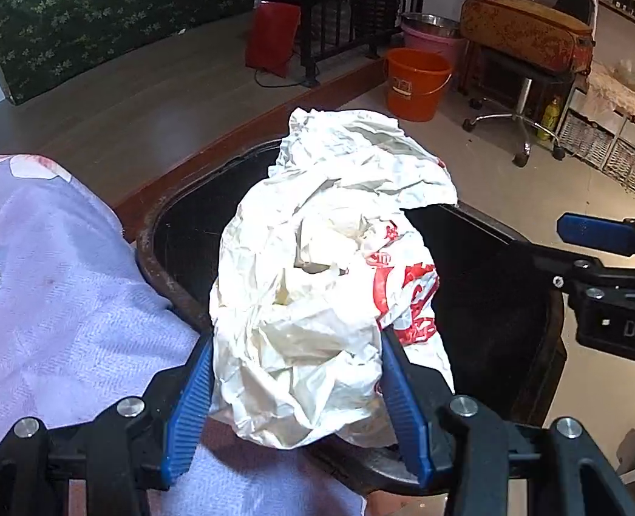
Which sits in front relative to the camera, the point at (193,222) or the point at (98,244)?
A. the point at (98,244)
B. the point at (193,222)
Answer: A
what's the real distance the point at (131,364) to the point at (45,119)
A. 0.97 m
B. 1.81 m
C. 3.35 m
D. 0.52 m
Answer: B
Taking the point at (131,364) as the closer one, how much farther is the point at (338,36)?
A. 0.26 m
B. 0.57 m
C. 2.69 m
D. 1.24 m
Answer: D
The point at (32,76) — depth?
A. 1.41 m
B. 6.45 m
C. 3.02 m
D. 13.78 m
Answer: A
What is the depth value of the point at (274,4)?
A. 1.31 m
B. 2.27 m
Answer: A
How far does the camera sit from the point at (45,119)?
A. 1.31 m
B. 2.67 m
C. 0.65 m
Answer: A
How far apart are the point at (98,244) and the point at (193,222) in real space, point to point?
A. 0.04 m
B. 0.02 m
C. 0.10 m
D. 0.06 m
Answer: C
